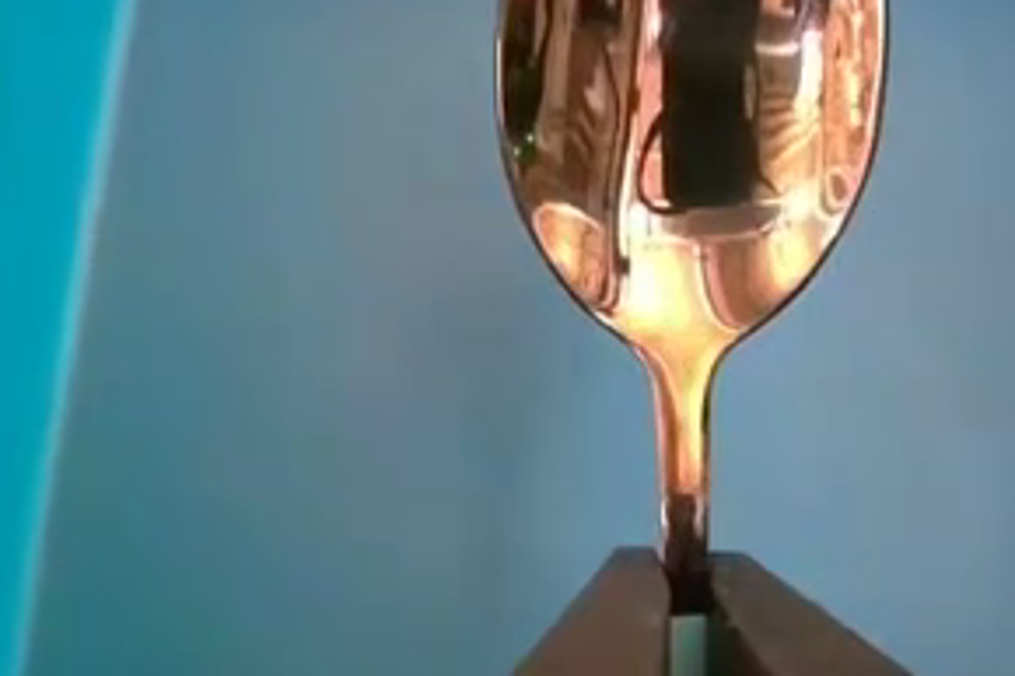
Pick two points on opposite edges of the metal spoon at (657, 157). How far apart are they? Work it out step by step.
True size ≈ 3.2 cm
Opposite edges: (505, 157), (873, 157)
Apparent size = 873 − 505 = 368 px
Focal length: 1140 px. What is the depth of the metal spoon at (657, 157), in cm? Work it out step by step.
Depth = focal length × true size / apparent size = 1140 × 3.2 / 368 = 9.9 cm
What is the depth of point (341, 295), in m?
0.151
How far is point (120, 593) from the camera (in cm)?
14.3
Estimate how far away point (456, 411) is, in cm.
15.0
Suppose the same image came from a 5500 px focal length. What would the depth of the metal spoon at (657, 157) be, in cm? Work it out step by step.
Depth = focal length × true size / apparent size = 5500 × 3.2 / 368 = 47.8 cm
